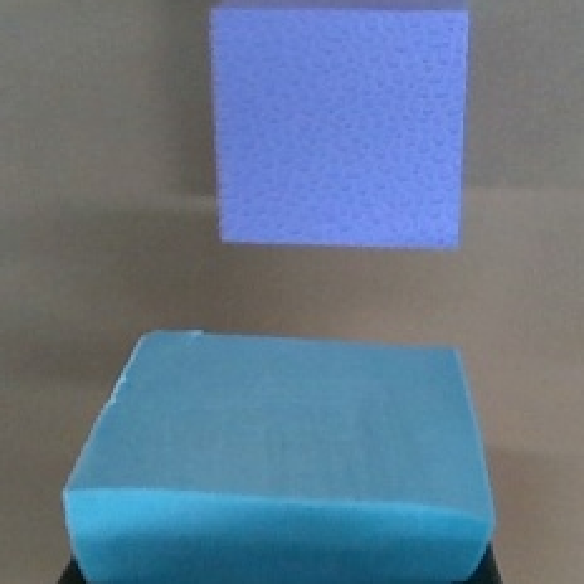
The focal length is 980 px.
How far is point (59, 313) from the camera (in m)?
0.338
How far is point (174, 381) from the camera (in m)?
0.168
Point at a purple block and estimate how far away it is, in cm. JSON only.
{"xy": [338, 109], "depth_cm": 23.8}
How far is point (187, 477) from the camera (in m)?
0.139
